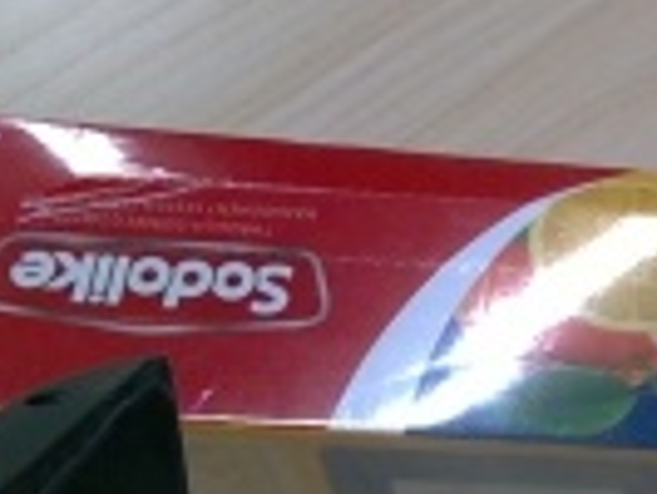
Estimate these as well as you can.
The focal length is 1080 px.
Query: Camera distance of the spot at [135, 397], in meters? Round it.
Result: 0.08 meters
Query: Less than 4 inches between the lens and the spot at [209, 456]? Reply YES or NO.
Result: NO
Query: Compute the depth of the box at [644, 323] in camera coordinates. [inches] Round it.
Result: 6 inches
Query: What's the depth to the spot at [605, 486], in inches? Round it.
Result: 6 inches
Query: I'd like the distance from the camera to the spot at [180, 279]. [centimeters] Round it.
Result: 17 centimeters
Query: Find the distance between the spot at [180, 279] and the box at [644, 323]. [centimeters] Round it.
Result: 7 centimeters
